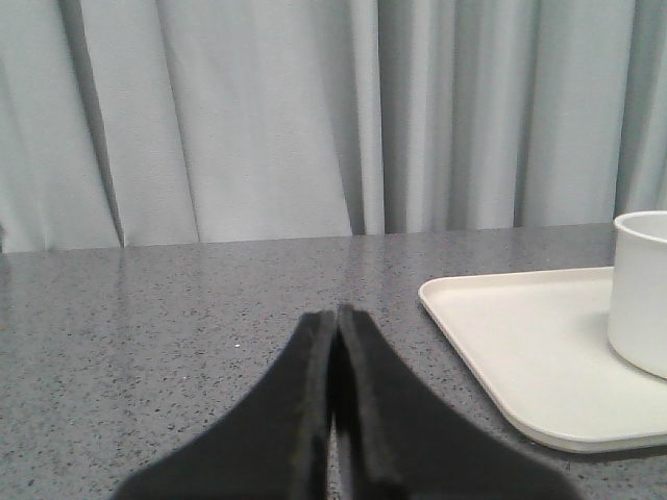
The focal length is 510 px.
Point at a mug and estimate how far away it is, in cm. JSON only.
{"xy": [642, 292], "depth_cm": 30.5}
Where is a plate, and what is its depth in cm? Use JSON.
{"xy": [521, 344], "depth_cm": 35.9}
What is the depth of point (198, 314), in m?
0.43
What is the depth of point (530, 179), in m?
0.70
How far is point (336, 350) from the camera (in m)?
0.11
